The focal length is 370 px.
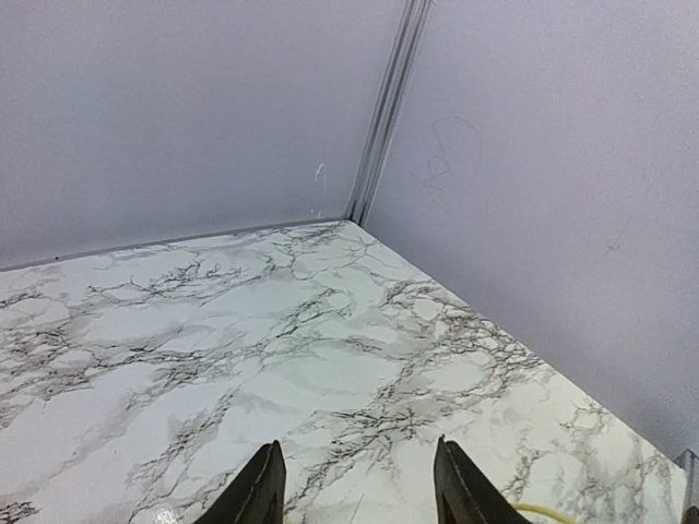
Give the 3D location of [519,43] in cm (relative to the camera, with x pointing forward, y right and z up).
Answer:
(44.3, 24.4, 33.8)

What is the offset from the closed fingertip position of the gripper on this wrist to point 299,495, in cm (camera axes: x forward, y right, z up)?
(13.9, -4.2, -11.1)

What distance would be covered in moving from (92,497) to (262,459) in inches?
8.41

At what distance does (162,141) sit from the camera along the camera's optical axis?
1.369 feet

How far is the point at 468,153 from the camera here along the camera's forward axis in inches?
21.73

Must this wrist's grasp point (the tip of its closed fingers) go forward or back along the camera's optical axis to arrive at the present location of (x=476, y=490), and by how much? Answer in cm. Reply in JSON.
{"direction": "back", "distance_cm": 2.8}

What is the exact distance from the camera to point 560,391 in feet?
1.31

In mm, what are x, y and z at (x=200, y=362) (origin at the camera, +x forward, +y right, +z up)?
(315, -145, -87)

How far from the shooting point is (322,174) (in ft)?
2.09

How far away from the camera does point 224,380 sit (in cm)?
30.5

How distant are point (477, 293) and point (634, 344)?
265mm

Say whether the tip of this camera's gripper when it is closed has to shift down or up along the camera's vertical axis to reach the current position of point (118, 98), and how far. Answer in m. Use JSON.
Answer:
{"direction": "up", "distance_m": 0.258}

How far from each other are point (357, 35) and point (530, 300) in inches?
19.71

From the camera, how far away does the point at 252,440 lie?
0.26m

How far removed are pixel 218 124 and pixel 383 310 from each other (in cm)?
33.8

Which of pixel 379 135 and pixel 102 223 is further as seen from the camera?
pixel 379 135

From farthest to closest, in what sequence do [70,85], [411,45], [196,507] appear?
[411,45], [70,85], [196,507]

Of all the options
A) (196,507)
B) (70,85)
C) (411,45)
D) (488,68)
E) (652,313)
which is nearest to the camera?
(196,507)

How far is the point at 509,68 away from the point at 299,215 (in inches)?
17.05

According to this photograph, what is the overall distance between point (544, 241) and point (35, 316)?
2.127 feet

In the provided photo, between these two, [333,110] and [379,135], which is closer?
[333,110]

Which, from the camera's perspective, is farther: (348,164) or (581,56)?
(348,164)

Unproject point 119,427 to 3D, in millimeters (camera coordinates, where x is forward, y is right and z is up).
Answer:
(230, -185, -123)

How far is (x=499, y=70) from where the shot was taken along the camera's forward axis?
18.86 inches

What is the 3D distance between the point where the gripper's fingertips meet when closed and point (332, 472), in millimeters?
194

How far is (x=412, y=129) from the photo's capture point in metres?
0.62

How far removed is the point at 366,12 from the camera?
0.50 meters
